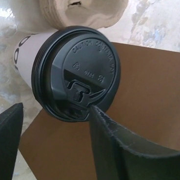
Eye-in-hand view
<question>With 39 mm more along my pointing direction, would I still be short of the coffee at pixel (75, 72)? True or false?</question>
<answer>False</answer>
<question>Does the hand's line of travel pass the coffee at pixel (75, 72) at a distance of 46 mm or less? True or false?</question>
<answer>True</answer>
